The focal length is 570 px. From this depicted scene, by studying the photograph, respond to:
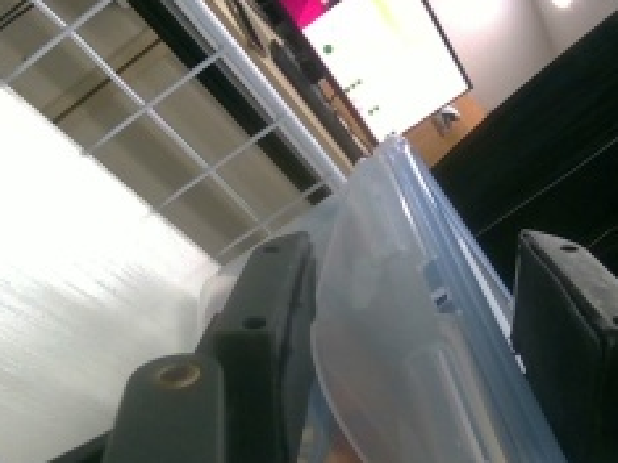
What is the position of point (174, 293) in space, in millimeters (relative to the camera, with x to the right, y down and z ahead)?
(-39, 18, 171)

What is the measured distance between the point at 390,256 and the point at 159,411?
0.063 metres

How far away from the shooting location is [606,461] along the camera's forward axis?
0.075 meters

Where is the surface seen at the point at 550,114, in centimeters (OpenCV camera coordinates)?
(79.3, -38.3, 181.2)

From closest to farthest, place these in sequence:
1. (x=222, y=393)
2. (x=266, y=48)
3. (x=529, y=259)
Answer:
(x=222, y=393) < (x=529, y=259) < (x=266, y=48)

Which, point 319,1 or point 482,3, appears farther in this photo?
point 482,3

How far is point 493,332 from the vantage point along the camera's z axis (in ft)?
0.306

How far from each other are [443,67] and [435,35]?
96 millimetres

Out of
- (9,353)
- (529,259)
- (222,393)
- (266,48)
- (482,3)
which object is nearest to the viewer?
(222,393)

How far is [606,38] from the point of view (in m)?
1.721

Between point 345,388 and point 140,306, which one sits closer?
point 345,388

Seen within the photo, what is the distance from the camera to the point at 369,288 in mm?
115

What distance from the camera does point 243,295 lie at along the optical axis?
8.8cm

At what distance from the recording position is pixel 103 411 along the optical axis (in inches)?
5.16

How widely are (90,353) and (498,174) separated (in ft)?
6.200

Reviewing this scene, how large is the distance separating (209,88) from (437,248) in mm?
862

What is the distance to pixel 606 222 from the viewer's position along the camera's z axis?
1273 mm

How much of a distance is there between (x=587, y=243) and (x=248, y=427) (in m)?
1.386

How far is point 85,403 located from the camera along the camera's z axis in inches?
5.04

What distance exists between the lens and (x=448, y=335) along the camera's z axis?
0.095 m

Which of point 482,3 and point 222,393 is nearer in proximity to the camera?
point 222,393

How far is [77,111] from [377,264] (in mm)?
1345

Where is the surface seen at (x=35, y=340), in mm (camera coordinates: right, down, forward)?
(-57, 23, 125)
